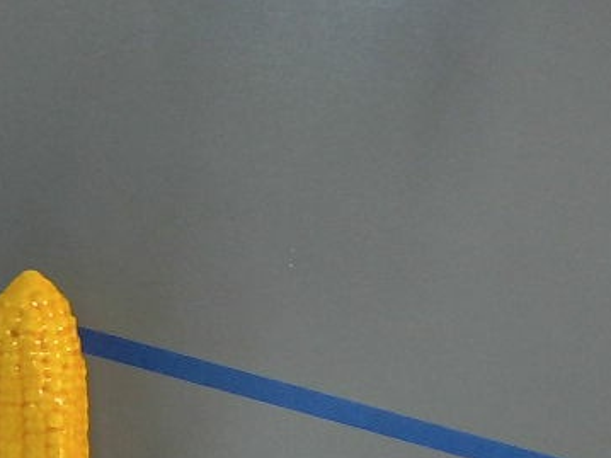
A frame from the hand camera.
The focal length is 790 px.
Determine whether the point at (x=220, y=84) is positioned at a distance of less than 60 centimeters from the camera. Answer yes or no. Yes.
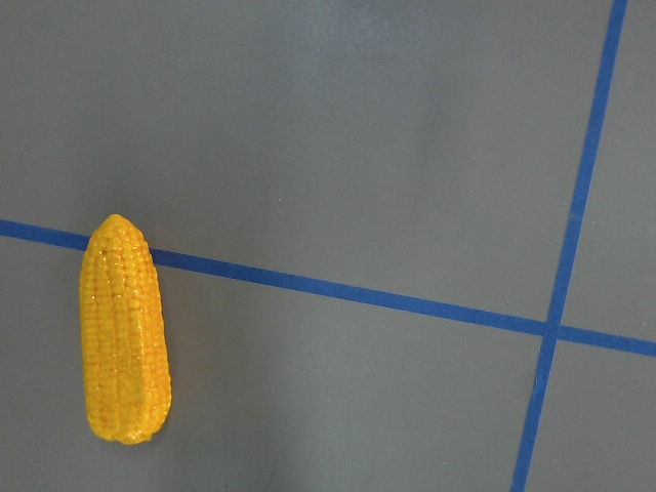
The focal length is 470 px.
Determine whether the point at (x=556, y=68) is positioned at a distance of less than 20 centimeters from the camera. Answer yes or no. No.
